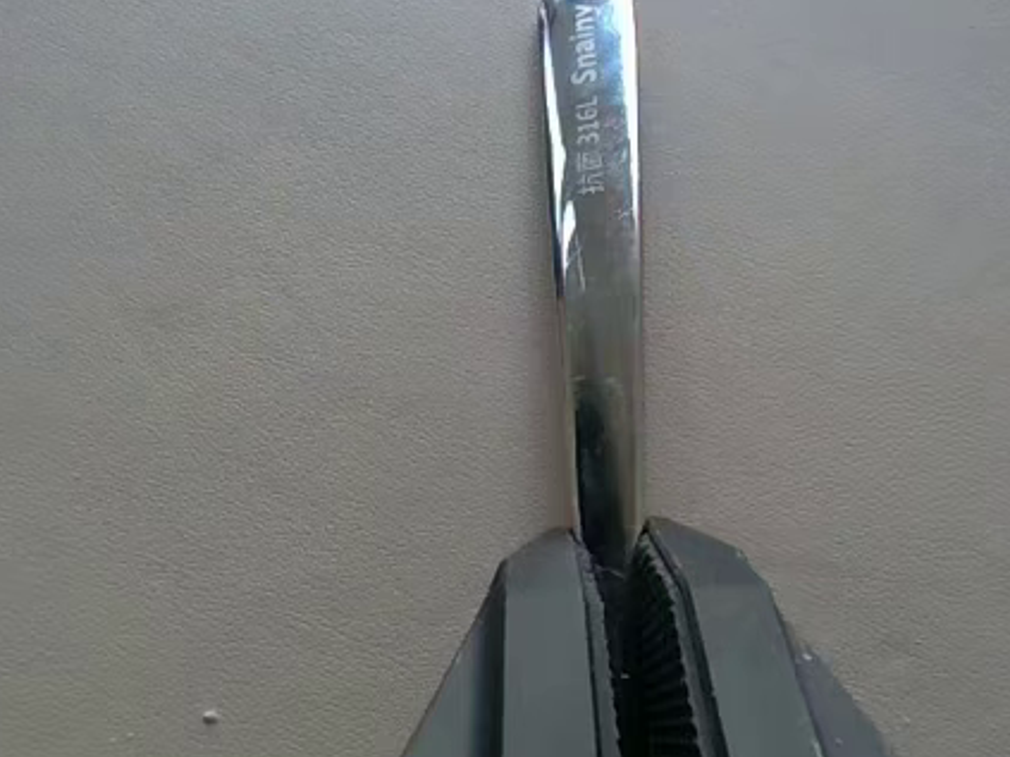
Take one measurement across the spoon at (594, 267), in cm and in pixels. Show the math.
True size ≈ 1.0 cm
Edge pixels: (554, 268), (640, 266)
Size in pixels = √((640 - 554)² + (268 - 266)²) = 86 px
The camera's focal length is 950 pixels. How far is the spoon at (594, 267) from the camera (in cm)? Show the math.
Depth = focal length × true size / size in pixels = 950 × 1.0 / 86 = 11.0 cm
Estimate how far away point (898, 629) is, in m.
0.10
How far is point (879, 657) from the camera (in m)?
0.10
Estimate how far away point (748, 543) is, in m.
0.10
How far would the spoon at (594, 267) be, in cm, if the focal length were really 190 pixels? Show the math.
Depth = focal length × true size / size in pixels = 190 × 1.0 / 86 = 2.2 cm
